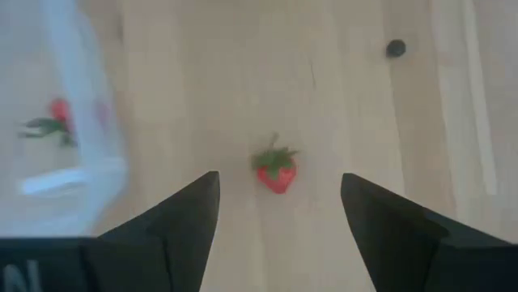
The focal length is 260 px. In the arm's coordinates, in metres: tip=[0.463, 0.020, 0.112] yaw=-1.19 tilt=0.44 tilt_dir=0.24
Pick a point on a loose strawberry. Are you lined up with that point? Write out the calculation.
Loose strawberry: pixel (276, 172)
Spot straight below the gripper: (261, 176)
Error right in the picture ≈ 0.013 m
Error up in the picture ≈ 0.003 m
Picture right, in the arm's axes = (cos(yaw), sin(yaw)) = (cos(-1.19), sin(-1.19)) = (0.372, -0.928)
Picture up, in the arm's axes = (-sin(yaw), cos(yaw)) = (0.928, 0.372)
Move = error right × picture right + error up × picture up = 0.013 × (0.372, -0.928) + 0.003 × (0.928, 0.372) = (0.008, -0.011) m
Target = tip + move = (0.463, 0.020) + (0.008, -0.011) = (0.471, 0.009) m
Length of the move = √(0.008² + (-0.011)²) = 0.014 m
Lined up (within 0.02 m)? 0.014 < 0.02, so yes
